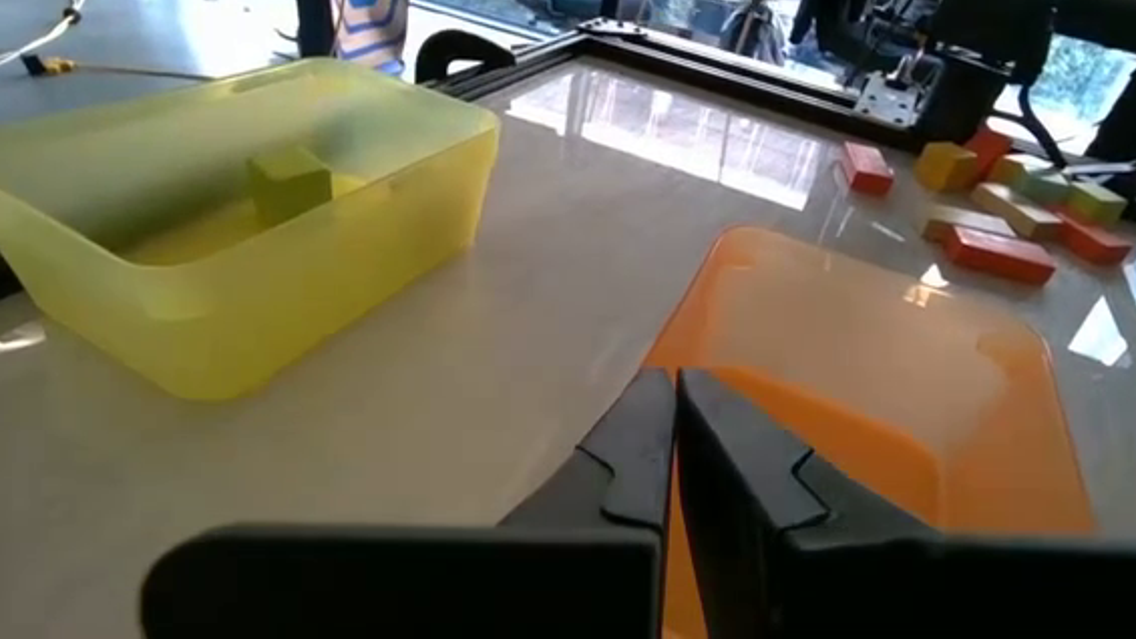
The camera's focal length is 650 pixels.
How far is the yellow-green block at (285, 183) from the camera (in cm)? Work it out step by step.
True size ≈ 4.1 cm
Edge pixels: (251, 195), (329, 169)
Apparent size = sqrt((329 - 251)^2 + (195 - 169)^2) = 82 px
Distance from the camera = focal length * true size / apparent size = 650 * 4.1 / 82 = 32.5 cm
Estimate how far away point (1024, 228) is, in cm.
47.3
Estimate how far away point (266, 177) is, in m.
0.320
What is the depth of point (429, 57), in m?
0.548
